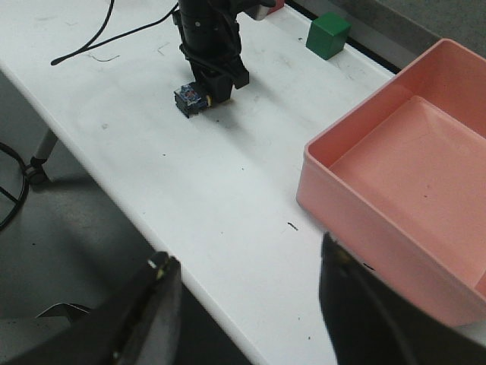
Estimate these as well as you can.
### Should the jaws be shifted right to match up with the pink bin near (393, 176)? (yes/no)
yes

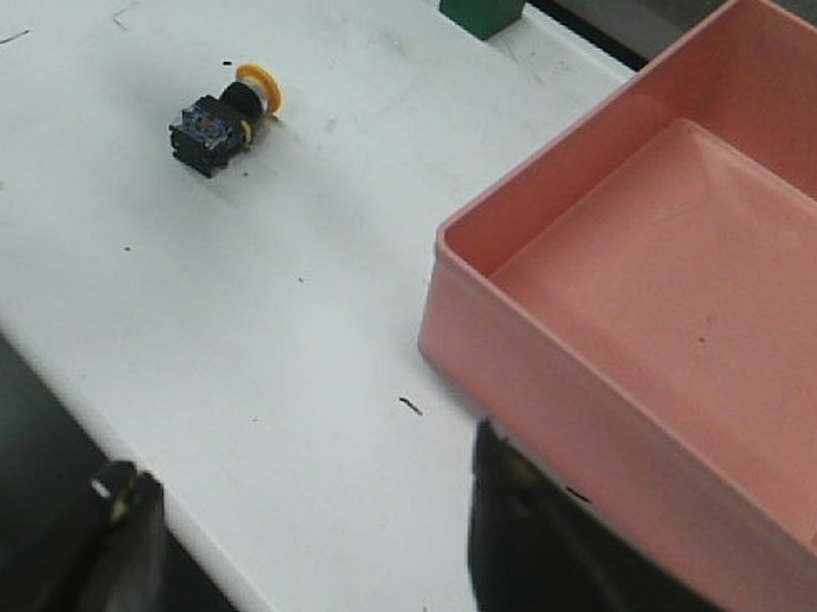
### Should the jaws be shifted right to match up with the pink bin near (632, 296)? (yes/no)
yes

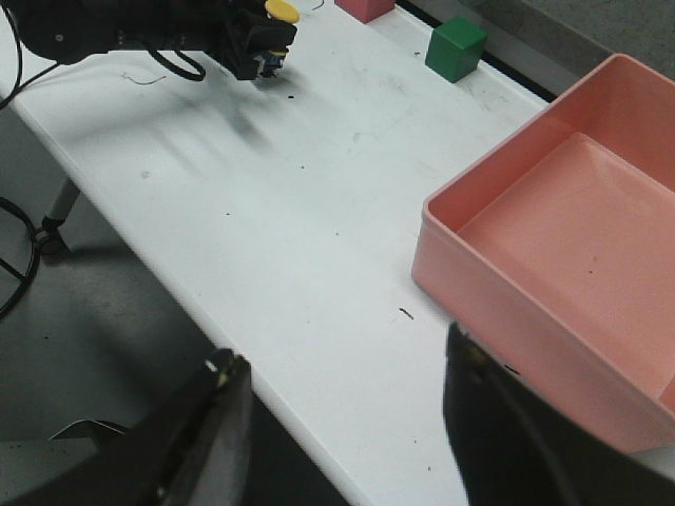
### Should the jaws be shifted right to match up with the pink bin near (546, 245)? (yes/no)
yes

